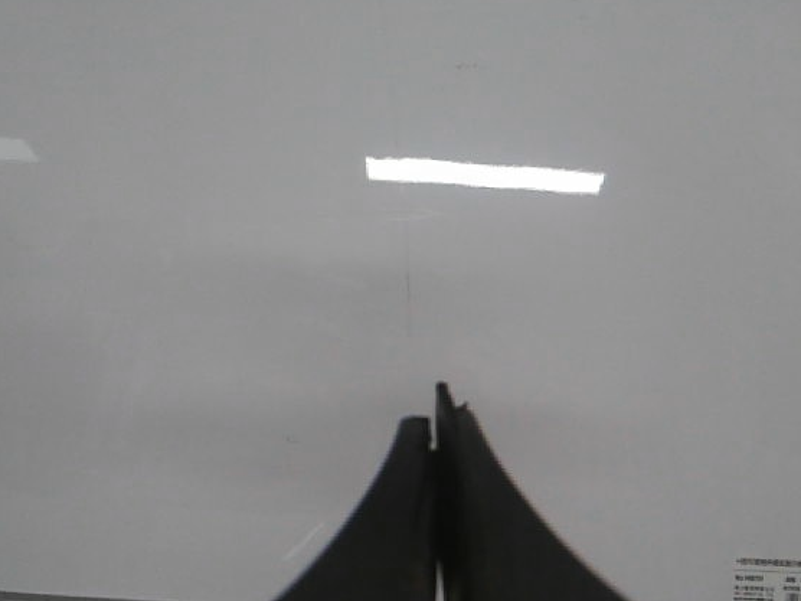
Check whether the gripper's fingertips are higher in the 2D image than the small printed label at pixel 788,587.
yes
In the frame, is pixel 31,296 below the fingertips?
no
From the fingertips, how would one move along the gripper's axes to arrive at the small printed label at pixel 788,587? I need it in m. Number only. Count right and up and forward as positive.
+0.160, -0.177, +0.158
